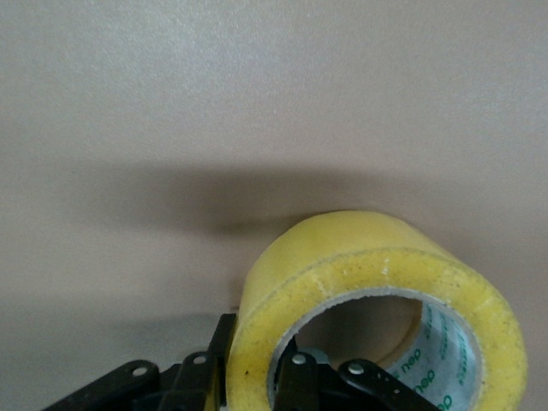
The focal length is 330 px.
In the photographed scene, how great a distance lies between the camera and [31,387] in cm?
16.2

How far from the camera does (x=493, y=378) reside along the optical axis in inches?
4.58

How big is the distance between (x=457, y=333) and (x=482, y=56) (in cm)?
11.6

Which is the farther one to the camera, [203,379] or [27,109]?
[27,109]

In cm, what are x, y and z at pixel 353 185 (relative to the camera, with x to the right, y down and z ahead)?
(3.5, -1.1, 15.1)

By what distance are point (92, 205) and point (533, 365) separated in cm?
24.5

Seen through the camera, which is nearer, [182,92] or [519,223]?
[182,92]

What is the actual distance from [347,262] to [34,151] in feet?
0.43

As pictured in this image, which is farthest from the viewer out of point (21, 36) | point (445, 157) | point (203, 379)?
point (445, 157)

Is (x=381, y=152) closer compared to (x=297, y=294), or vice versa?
(x=297, y=294)

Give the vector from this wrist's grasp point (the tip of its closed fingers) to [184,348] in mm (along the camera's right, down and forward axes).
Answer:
(-36, 8, 2)

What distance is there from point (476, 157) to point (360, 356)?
0.366ft

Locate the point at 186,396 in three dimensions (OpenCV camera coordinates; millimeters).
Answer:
(-25, 51, 90)

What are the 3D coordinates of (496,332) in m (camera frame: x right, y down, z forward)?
(0.075, 0.042, 0.112)

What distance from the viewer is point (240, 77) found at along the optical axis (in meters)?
0.14

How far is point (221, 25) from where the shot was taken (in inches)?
5.15

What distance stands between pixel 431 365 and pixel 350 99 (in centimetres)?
12.1

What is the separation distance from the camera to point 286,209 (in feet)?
0.50

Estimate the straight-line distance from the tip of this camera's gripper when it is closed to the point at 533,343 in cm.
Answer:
15.4

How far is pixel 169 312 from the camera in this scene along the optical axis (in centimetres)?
16.0

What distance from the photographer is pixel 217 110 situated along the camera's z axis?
0.456 ft

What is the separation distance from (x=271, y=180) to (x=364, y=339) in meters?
0.09

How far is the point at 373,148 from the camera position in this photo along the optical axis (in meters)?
0.15

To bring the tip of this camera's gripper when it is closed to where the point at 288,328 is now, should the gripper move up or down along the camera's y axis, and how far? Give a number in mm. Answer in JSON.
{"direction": "up", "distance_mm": 22}

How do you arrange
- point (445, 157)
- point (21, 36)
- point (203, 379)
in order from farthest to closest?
point (445, 157) > point (21, 36) > point (203, 379)

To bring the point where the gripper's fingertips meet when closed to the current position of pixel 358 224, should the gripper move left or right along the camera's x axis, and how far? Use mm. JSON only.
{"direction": "right", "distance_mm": 43}

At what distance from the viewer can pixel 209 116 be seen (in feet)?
0.46
